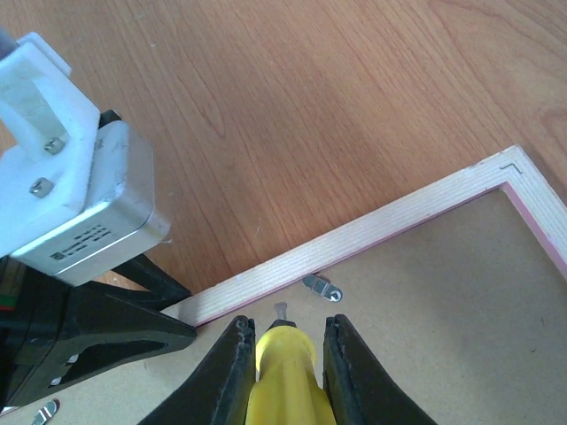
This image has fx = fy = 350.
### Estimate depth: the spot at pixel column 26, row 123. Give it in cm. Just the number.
10.6

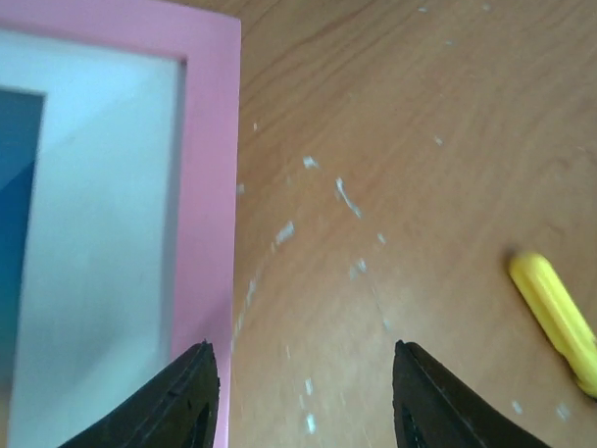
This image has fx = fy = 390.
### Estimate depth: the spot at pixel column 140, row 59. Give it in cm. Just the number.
14.4

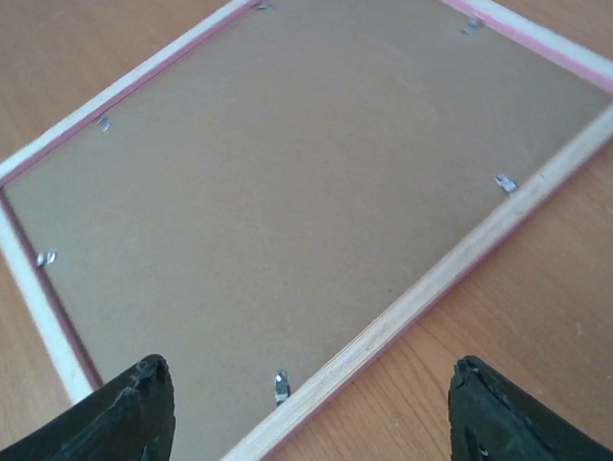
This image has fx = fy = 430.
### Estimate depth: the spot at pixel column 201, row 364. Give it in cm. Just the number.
28.6

